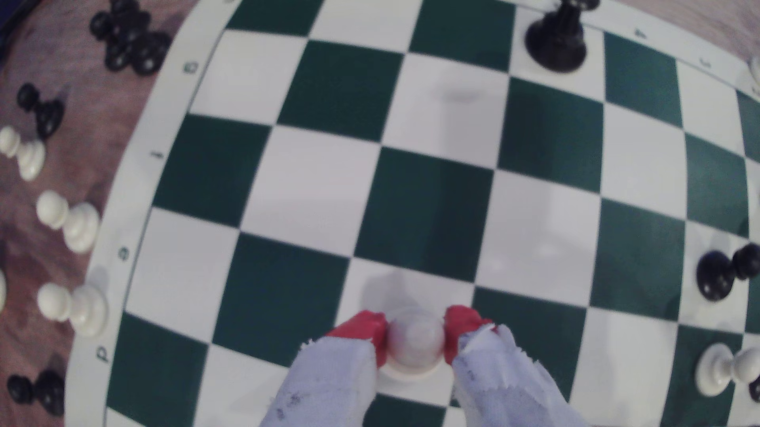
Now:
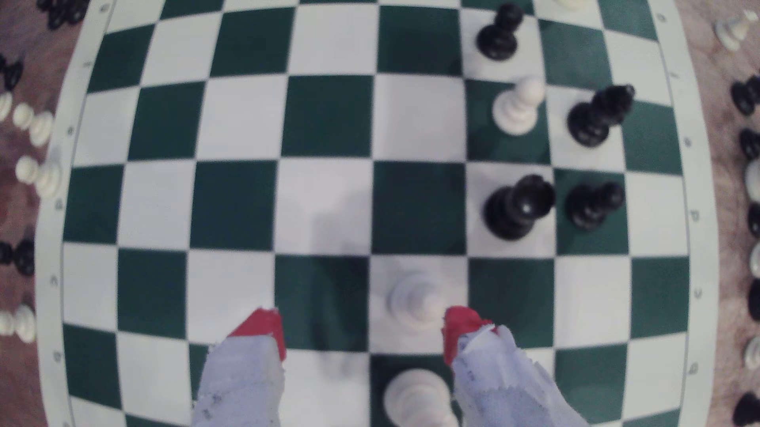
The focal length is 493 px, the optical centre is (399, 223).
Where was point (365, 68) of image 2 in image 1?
[580, 295]
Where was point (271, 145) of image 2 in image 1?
[439, 384]
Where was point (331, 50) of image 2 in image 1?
[539, 256]
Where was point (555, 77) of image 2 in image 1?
[755, 320]
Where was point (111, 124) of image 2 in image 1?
[188, 271]
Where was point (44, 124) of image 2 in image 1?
[83, 225]
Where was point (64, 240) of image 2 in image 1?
[108, 402]
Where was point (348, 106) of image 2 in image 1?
[550, 347]
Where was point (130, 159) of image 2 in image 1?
[215, 339]
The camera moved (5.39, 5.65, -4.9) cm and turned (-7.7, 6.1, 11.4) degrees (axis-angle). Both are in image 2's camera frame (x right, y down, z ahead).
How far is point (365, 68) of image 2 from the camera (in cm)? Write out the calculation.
In image 1: (580, 295)
Lens distortion: too large to triangulate
Depth by eye ≈ 19.1 cm
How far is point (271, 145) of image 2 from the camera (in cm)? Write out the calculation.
In image 1: (439, 384)
Lens distortion: too large to triangulate
Depth by eye ≈ 18.5 cm
